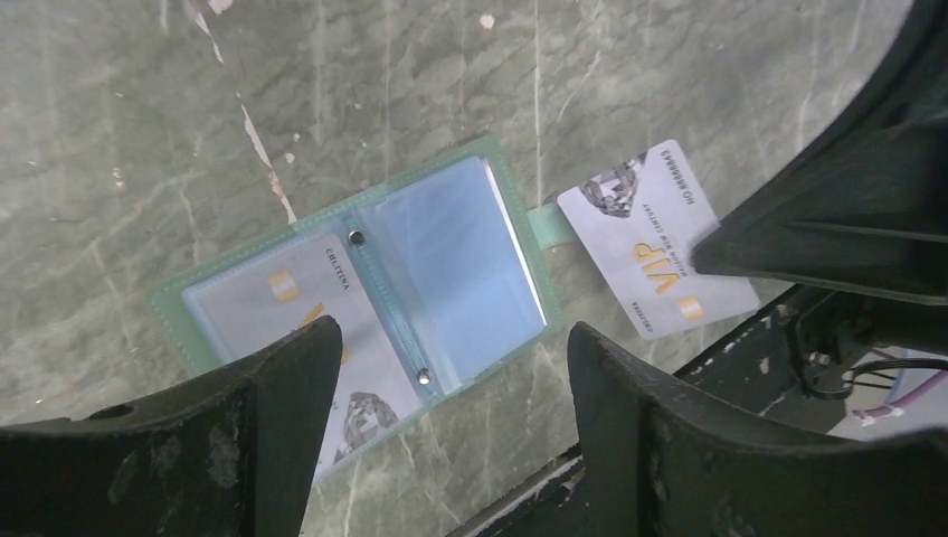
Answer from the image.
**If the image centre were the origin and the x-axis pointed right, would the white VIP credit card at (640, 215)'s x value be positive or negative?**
positive

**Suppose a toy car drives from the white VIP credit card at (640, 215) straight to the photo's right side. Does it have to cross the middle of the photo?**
no

